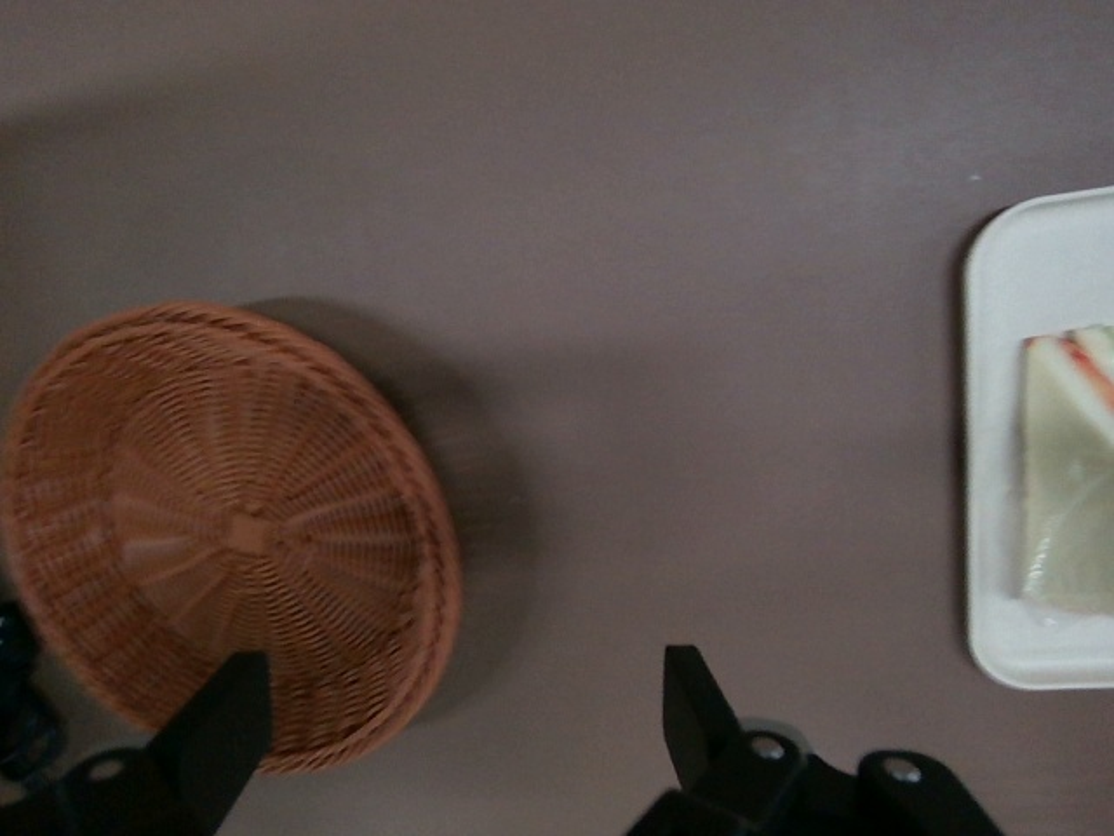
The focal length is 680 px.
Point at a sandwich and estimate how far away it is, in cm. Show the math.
Position in the image: (1066, 471)
Edges: (1067, 333), (1067, 610)
Size in pixels = 610 - 333 = 277 px
Physical size ≈ 15.3 cm
Depth = focal length × physical size / size in pixels = 680 × 15.3 / 277 = 37.6 cm
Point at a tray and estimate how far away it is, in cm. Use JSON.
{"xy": [1010, 471], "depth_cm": 35.7}
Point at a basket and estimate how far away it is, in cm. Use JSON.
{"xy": [227, 523], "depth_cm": 42.6}
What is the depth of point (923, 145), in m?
0.330
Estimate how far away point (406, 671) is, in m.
0.394
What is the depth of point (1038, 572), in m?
0.367
